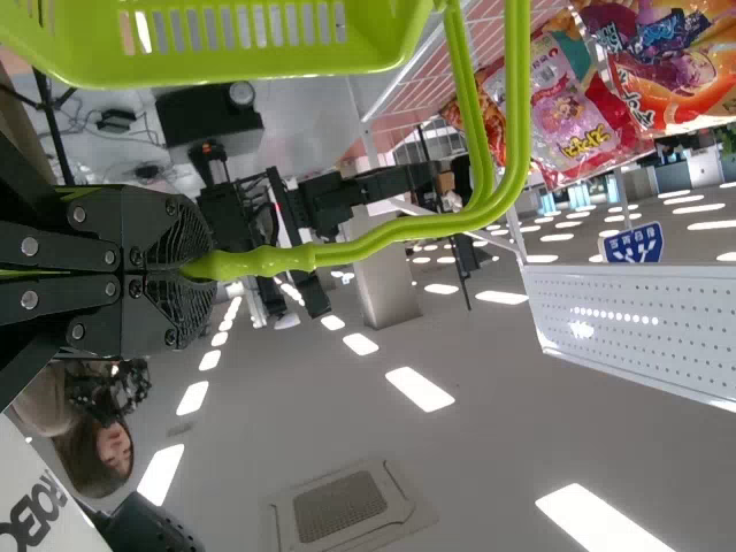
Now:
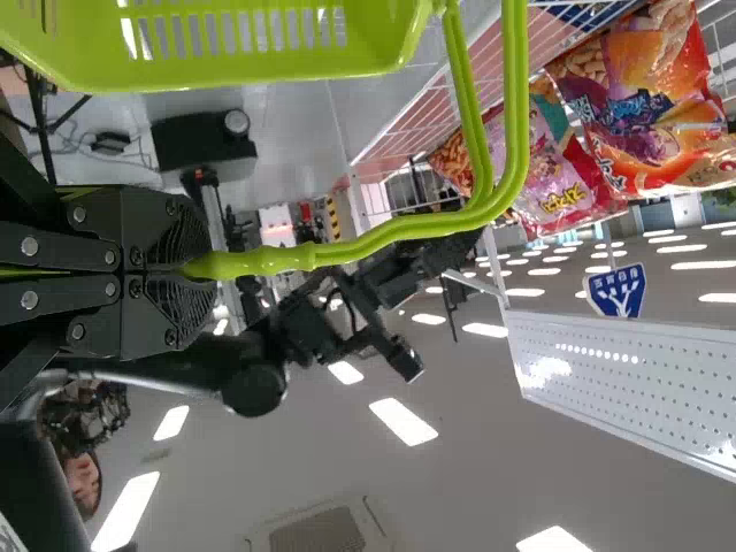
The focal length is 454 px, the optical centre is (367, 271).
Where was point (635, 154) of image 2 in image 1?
[666, 84]
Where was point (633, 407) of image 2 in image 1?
[659, 354]
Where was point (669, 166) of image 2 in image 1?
[704, 93]
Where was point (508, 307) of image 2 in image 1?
[527, 263]
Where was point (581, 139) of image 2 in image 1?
[605, 76]
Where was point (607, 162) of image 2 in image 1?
[635, 96]
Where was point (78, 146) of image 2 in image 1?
[85, 125]
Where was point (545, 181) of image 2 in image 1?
[567, 124]
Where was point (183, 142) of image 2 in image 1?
[188, 116]
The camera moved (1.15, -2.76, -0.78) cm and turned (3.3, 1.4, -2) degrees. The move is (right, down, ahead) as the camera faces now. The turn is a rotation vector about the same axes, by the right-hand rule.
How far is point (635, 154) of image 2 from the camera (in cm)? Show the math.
In image 1: (666, 84)
Lens distortion: small
Corrected for the turn = (666, 84) rotated by (-3.3, -1.4, 2) degrees = (650, 126)
Shift in y = 126 - 154 = -28 px
Pixels from centre = 126 - 271 = -145 px
Depth = (focal length × move down - pixels from centre × move ahead) / shift = (454 × (-2.76) - (-145) × (-0.78)) / (-28) = (-1253.04 - 113.1) / (-28) = -1366.14 / (-28) = 48.8 cm
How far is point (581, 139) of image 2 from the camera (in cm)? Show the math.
In image 1: (605, 76)
Lens distortion: small
Corrected for the turn = (605, 76) rotated by (-3.3, -1.4, 2) degrees = (592, 116)
Shift in y = 116 - 139 = -23 px
Pixels from centre = 116 - 271 = -155 px
Depth = (focal length × move down - pixels from centre × move ahead) / shift = (454 × (-2.76) - (-155) × (-0.78)) / (-23) = (-1253.04 - 120.9) / (-23) = -1373.94 / (-23) = 59.7 cm
